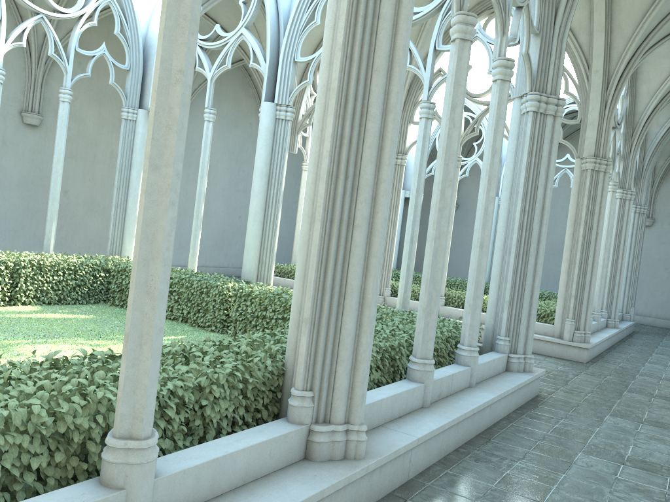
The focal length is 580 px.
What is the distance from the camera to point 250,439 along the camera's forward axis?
11.3ft

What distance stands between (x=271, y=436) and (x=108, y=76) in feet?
50.9

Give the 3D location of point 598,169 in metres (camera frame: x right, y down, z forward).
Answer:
(5.27, -1.63, 11.61)

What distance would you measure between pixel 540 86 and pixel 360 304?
5.24m

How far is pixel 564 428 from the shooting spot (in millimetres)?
6605

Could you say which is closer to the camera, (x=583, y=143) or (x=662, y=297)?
(x=583, y=143)

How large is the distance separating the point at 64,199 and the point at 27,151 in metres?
1.55

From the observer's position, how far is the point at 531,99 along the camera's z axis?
25.1 ft

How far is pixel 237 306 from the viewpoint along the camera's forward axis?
9.22 m

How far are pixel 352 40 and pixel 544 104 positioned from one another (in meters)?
4.69

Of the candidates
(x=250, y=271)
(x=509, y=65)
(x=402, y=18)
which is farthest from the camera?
(x=250, y=271)

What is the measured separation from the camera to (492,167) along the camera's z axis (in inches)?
256

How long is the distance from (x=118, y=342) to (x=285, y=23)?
6354 millimetres

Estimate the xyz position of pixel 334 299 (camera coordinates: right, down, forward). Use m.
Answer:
(-0.01, 0.33, 3.87)

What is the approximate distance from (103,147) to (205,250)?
5262 millimetres

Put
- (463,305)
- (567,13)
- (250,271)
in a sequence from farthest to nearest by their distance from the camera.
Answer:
1. (463,305)
2. (250,271)
3. (567,13)

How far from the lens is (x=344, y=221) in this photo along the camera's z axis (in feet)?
12.7

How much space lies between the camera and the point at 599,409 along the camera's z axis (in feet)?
25.3

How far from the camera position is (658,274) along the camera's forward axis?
72.7ft

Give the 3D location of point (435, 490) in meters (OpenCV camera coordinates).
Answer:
(0.77, 1.84, 4.46)

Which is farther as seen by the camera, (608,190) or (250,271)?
(608,190)

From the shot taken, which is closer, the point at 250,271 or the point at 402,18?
the point at 402,18

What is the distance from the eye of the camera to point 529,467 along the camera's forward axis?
522cm
